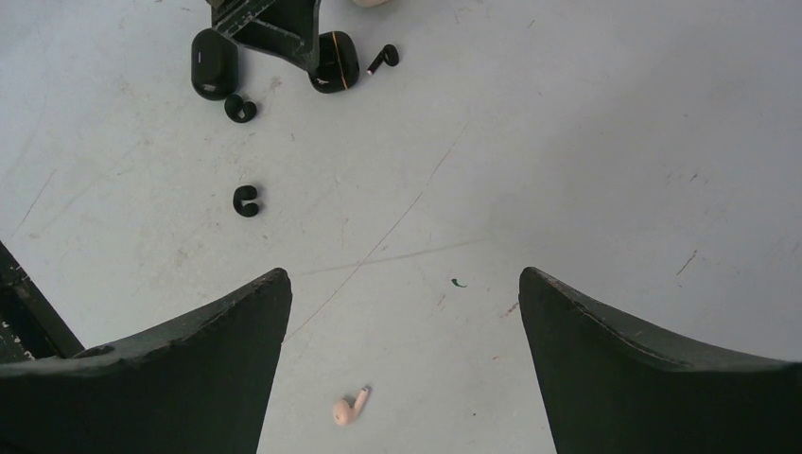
### Closer to the jaws, the beige earbud at pixel x=346, y=413 or is it the small black curled earbud at pixel x=240, y=111?
beige earbud

